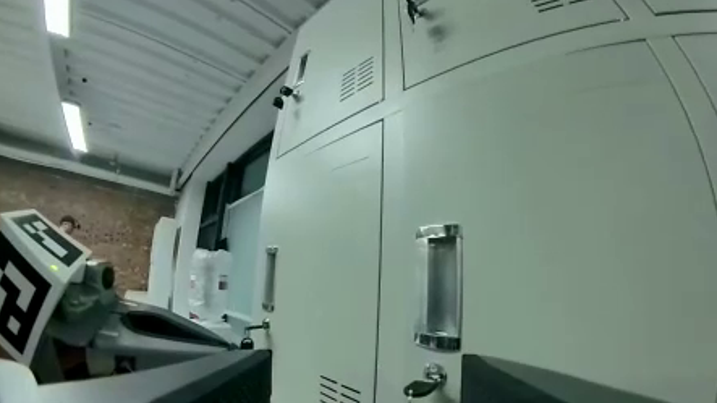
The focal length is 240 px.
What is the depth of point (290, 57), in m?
1.509
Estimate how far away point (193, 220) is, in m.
3.216
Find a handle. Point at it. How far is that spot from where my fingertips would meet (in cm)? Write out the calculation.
Where the fingertips would meet: pixel (347, 350), depth: about 10.7 cm
Handle: pixel (439, 285), depth: about 20.6 cm
Forward = object depth - fingertip depth = 20.6 - 10.7 = 9.9 cm
Right of the fingertips: about 7.4 cm
Down from the fingertips: about -0.9 cm
Distance = sqrt(forward^2 + right^2 + down^2) = sqrt(9.9^2 + 7.4^2 + (-0.9)^2) = 12.4 cm
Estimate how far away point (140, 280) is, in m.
3.213
